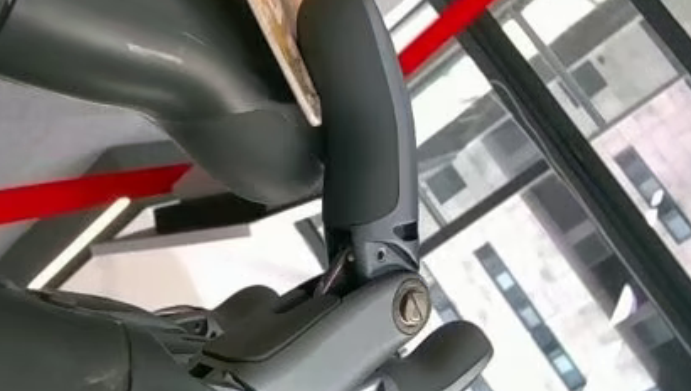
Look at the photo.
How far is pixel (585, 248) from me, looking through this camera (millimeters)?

3609 millimeters.

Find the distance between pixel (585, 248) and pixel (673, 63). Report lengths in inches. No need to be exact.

38 inches.

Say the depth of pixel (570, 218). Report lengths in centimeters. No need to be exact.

362 centimeters.

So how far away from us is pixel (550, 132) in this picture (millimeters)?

3496 millimeters.

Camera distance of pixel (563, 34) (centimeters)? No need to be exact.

346 centimeters.

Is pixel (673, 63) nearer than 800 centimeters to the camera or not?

Yes.

